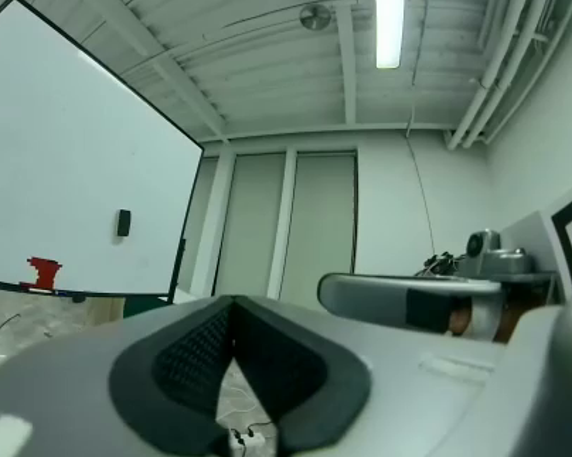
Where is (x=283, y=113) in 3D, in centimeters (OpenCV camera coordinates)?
(1.5, -116.4, 200.4)

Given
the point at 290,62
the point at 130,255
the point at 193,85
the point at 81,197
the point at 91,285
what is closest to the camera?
the point at 81,197

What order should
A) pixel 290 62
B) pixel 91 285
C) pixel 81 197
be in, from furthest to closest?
pixel 290 62, pixel 91 285, pixel 81 197

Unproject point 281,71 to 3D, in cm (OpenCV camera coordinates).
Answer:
(1.2, -127.0, 147.3)

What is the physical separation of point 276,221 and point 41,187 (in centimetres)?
187.7

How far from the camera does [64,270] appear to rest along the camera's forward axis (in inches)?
16.49

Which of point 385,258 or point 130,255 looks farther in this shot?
point 385,258

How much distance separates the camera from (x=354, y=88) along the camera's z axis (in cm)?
142.0

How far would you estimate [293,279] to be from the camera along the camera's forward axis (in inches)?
78.89

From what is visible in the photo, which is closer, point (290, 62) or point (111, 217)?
point (111, 217)

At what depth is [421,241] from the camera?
1724 millimetres

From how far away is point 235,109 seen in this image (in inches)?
77.13

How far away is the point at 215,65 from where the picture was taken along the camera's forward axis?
1.39 meters

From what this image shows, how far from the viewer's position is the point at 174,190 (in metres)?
0.83

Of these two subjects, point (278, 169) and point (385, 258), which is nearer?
point (385, 258)

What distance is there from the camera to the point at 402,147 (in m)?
1.90

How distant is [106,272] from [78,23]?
6.640ft

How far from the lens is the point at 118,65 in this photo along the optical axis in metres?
1.22

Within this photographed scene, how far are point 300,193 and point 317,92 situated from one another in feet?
3.16

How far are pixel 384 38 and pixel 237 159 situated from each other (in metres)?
1.88

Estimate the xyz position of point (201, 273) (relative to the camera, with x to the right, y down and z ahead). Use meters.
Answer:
(-0.847, 0.489, 2.087)

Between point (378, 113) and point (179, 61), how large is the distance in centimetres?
187.3

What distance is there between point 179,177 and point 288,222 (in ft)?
4.37
